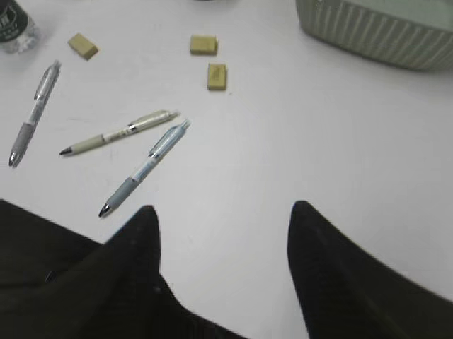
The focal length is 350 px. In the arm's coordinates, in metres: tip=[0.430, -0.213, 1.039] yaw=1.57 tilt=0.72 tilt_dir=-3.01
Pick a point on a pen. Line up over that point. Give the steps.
Pen: pixel (177, 132)
Going straight down, the gripper lands at: (250, 248)
Error right in the picture ≈ -0.079 m
Error up in the picture ≈ 0.130 m
Picture right, in the arm's axes = (cos(yaw), sin(yaw)) = (cos(1.57), sin(1.57)) = (0.001, 1.000)
Picture up, in the arm's axes = (-sin(yaw), cos(yaw)) = (-1.000, 0.001)
Move = error right × picture right + error up × picture up = -0.079 × (0.001, 1.000) + 0.130 × (-1.000, 0.001) = (-0.130, -0.079) m
New position = tip + move = (0.430, -0.213) + (-0.130, -0.079) = (0.300, -0.292) m
Distance to move = √((-0.130)² + (-0.079)²) = 0.152 m
Lined up to begin with (within 0.02 m)? 0.152 ≥ 0.02, so no
